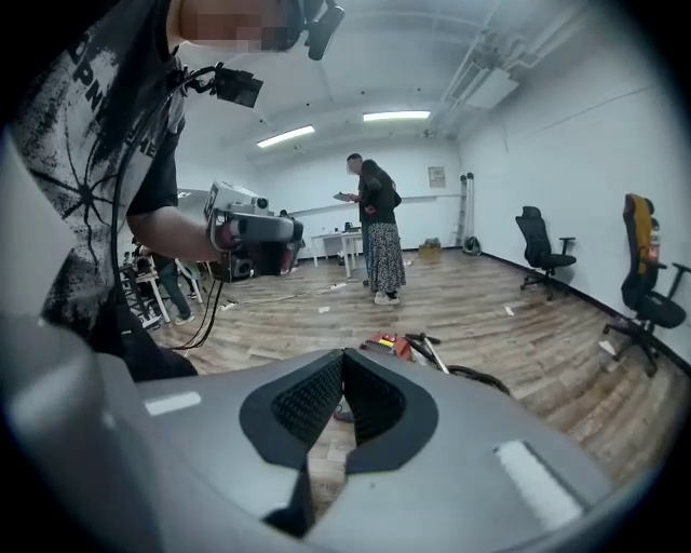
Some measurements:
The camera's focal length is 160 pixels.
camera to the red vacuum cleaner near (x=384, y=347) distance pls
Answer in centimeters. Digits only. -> 63
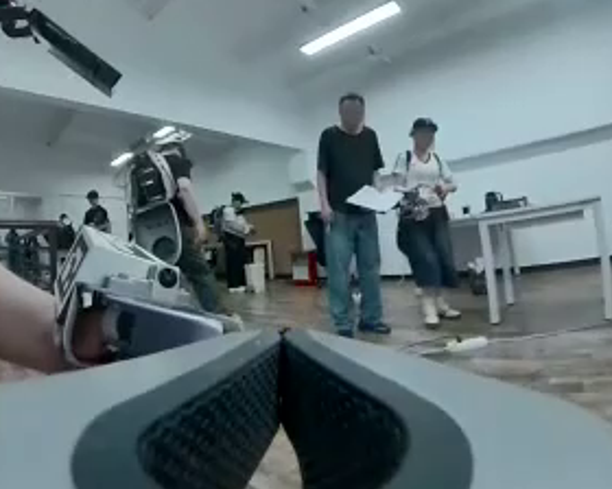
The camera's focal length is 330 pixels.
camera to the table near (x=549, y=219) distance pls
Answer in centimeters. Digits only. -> 209
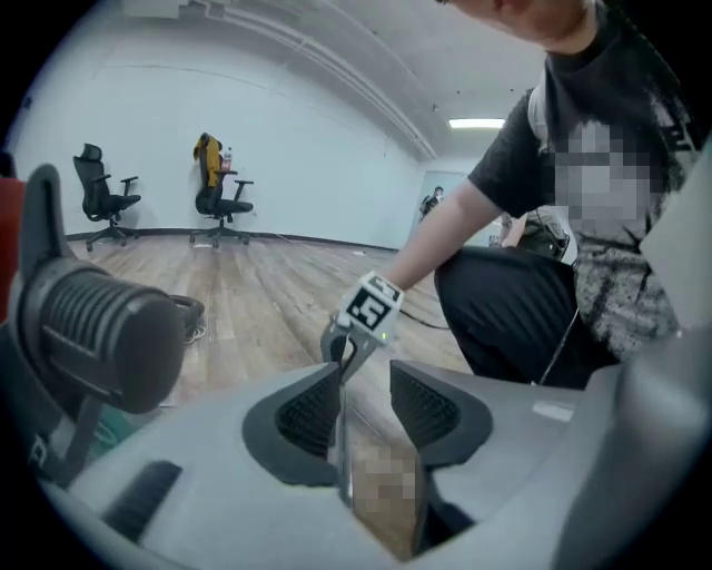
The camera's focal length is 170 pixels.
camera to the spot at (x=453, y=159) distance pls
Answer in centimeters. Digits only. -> 309
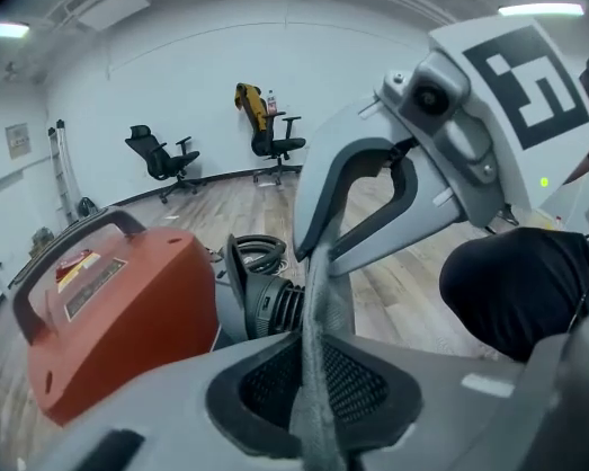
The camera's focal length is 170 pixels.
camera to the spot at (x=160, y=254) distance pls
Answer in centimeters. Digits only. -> 12
